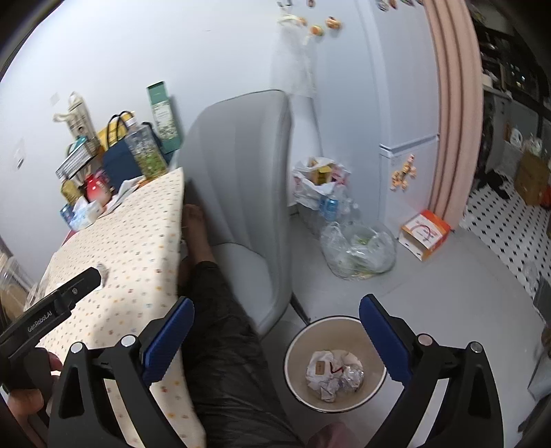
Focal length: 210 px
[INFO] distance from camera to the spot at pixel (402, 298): 844 millimetres.
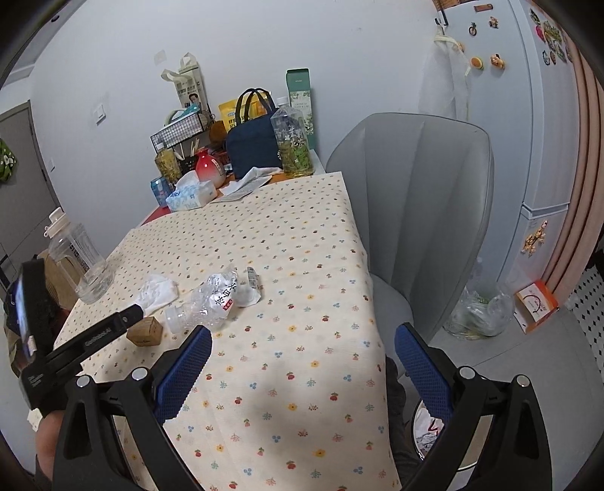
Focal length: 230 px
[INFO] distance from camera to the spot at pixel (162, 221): 611 millimetres.
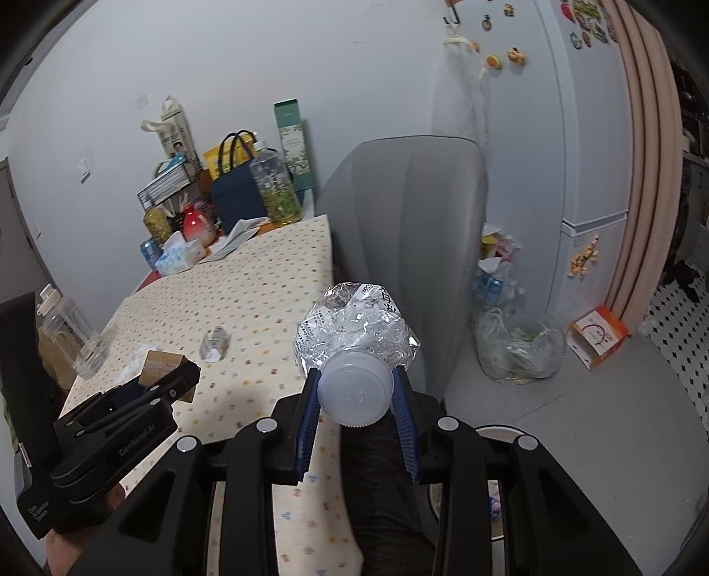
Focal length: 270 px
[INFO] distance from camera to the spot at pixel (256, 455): 63 millimetres.
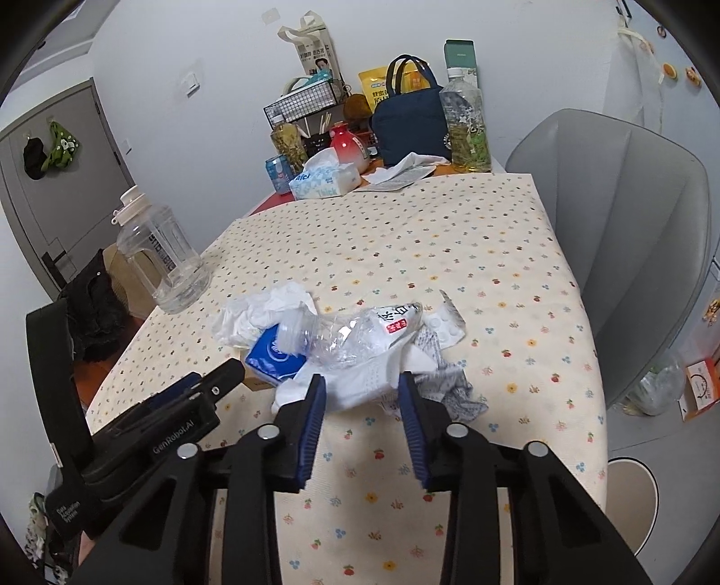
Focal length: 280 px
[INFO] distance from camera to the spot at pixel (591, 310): 414 millimetres.
